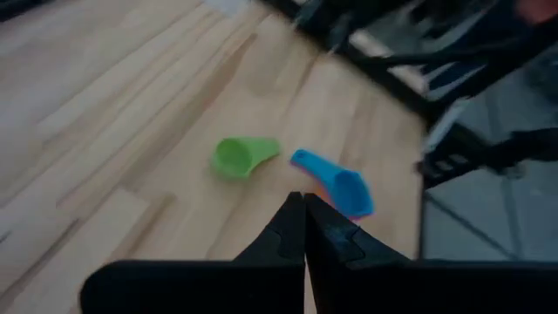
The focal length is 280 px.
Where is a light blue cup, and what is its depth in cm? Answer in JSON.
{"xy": [336, 182], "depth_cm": 42.7}
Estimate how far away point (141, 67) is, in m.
0.432
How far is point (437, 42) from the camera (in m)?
2.837
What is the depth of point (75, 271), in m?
0.288
